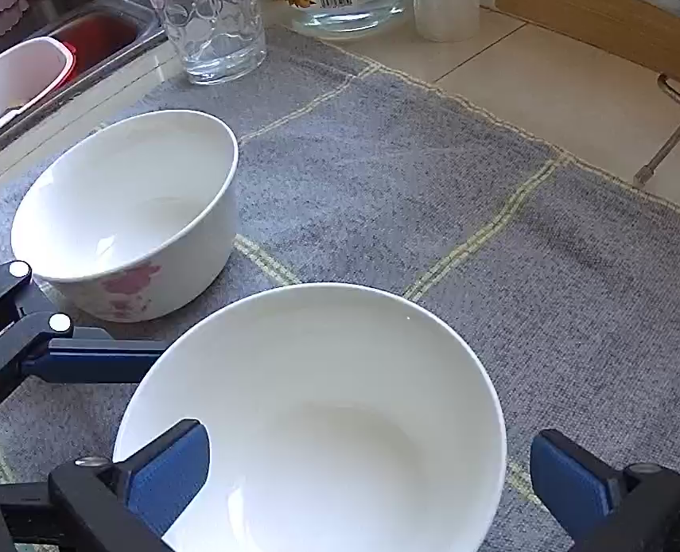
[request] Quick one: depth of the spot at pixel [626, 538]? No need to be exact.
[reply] 7 centimetres
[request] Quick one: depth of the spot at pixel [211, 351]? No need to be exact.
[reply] 18 centimetres
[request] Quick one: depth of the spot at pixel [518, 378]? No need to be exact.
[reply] 21 centimetres
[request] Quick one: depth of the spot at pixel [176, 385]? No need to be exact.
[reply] 18 centimetres
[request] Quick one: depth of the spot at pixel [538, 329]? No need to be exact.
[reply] 22 centimetres
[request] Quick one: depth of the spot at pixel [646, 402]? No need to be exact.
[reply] 19 centimetres
